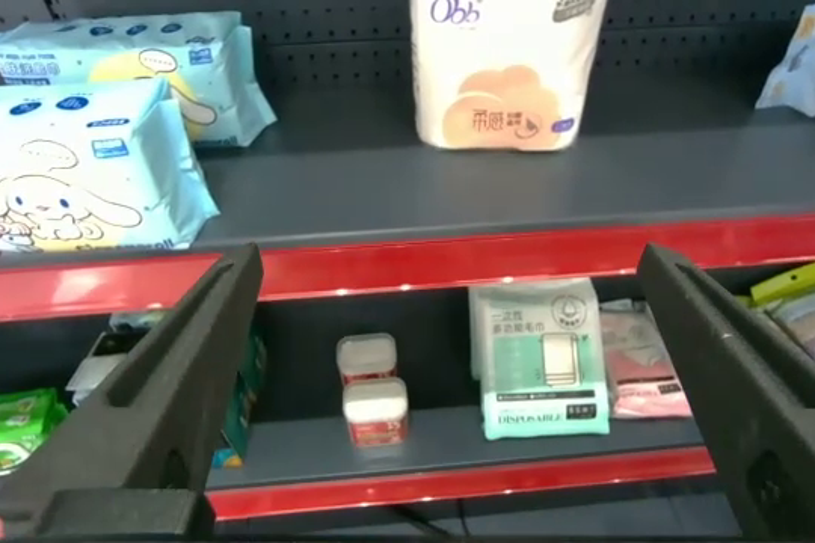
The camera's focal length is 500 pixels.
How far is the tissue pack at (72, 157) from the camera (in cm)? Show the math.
Physical size ≈ 11.6 cm
Opposite edges: (70, 86), (75, 249)
Apparent size = √((75 − 70)² + (249 − 86)²) = 163 px
Distance from the camera = focal length × physical size ÷ apparent size = 500 × 11.6 ÷ 163 = 35.6 cm
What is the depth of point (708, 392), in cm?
9.8
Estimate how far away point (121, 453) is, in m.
0.071
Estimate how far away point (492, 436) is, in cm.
66.8
